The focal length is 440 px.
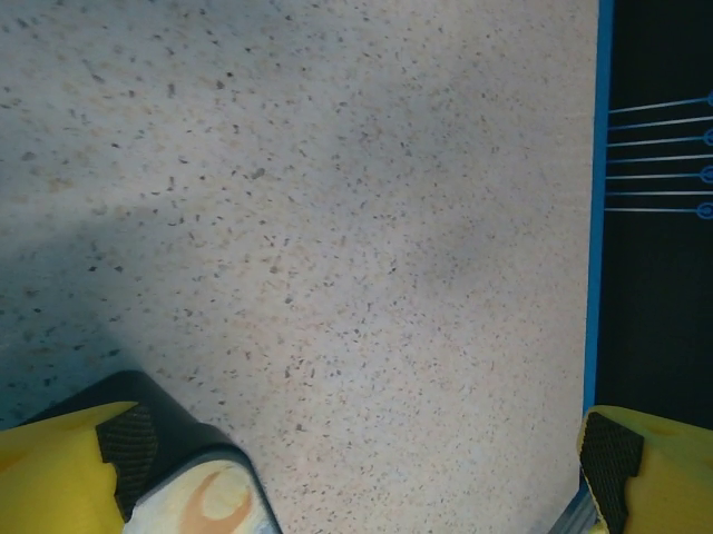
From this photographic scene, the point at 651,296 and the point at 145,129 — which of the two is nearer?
the point at 145,129

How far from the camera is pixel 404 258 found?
26.5cm

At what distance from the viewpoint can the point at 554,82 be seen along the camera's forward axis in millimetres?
376

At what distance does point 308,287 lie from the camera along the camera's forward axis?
218 mm

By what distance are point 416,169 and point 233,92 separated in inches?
4.80

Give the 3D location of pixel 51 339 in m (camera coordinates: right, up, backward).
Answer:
(-0.104, -0.025, -0.146)

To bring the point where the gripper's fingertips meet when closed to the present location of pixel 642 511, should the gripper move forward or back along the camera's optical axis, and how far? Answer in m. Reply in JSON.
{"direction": "back", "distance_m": 0.019}

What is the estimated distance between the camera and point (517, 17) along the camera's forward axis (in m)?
0.324

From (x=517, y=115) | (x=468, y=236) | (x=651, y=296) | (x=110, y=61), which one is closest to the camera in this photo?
(x=110, y=61)

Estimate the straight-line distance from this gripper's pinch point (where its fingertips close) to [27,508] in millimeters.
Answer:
58

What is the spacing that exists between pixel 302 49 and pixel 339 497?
9.47 inches

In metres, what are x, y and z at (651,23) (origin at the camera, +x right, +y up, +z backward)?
(0.309, 0.255, -0.451)

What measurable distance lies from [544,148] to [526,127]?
0.037 m

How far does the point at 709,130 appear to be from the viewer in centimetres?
43.1

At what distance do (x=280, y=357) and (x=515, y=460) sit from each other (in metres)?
0.302

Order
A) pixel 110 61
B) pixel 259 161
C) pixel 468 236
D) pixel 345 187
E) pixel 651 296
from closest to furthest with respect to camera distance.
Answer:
pixel 110 61 → pixel 259 161 → pixel 345 187 → pixel 468 236 → pixel 651 296

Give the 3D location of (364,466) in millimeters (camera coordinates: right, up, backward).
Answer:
(5, -121, -261)

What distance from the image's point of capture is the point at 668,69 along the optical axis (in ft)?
1.464

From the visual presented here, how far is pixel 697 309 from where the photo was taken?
467 mm

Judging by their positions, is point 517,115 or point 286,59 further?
point 517,115

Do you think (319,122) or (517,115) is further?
(517,115)

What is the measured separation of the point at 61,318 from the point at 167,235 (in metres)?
0.046

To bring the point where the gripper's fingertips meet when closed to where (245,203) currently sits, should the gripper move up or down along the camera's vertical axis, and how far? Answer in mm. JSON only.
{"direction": "up", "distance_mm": 62}

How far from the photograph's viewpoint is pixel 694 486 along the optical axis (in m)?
0.062

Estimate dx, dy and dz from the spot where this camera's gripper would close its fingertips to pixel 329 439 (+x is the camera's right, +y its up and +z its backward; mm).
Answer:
(-16, -62, -146)

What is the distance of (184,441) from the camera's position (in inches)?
4.36

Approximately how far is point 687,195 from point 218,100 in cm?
49.3
